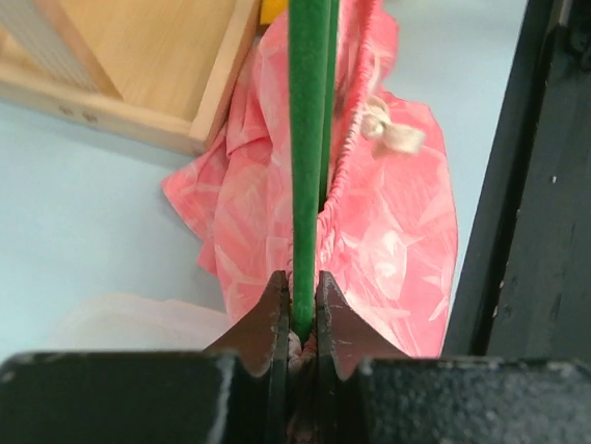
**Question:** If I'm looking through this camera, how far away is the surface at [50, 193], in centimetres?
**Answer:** 37.4

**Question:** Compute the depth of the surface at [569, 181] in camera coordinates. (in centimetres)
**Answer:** 41.8

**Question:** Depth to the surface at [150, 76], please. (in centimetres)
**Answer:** 40.1

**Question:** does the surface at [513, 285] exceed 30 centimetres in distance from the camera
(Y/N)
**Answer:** Y

